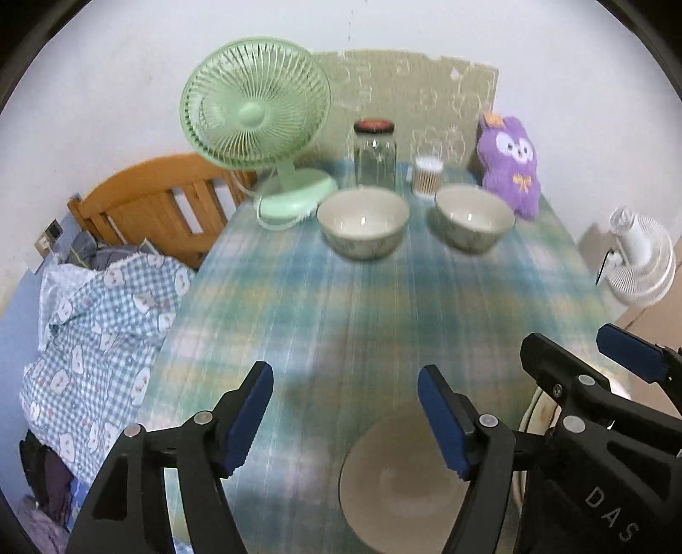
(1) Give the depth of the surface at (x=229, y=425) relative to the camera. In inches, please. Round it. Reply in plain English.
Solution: About 3 in.
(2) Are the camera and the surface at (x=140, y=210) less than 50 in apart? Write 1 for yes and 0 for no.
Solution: 1
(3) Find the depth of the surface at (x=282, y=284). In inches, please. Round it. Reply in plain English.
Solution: Looks like 14 in.
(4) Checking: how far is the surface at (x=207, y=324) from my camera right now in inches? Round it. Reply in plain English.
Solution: 13 in.
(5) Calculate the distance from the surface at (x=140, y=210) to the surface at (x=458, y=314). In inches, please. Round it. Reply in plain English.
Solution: Around 38 in, point to point.
